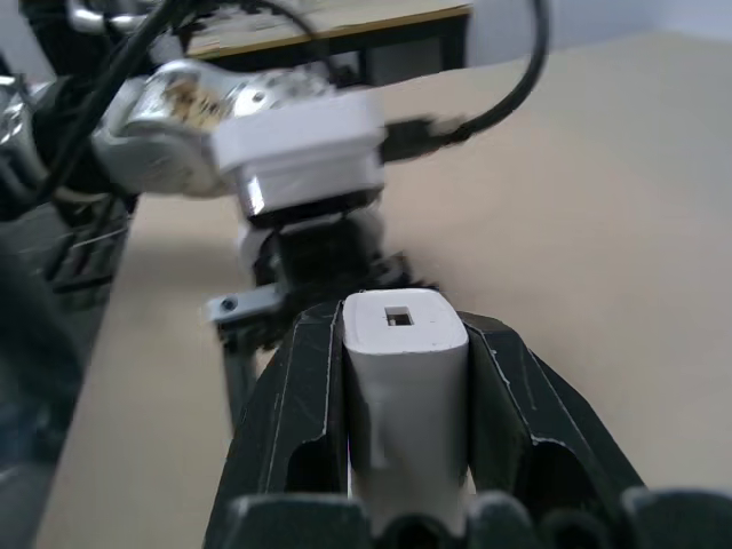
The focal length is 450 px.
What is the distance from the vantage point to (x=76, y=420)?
0.213 m

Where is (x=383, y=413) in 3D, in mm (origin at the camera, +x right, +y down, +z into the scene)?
(4, 23, 74)

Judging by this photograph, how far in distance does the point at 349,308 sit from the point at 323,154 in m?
0.056

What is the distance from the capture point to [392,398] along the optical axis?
0.073m

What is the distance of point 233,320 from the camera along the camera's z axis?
156 millimetres

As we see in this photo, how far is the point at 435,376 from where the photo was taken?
0.073 m

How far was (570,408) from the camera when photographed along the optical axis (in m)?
0.063

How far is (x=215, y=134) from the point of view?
0.426 ft

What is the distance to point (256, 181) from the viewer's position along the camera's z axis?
12.6cm

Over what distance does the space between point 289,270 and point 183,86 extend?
0.394 ft

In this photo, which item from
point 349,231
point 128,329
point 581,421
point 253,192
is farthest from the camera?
point 128,329

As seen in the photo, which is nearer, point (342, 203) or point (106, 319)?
point (342, 203)

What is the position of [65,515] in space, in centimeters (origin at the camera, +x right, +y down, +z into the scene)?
(-11.6, 9.5, 17.6)

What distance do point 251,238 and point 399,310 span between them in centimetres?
10.9

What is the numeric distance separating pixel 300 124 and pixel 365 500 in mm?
95

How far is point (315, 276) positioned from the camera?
0.160 meters

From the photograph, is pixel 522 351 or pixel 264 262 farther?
pixel 264 262

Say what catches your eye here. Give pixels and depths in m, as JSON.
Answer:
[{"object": "charger", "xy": [403, 378], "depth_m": 0.072}]
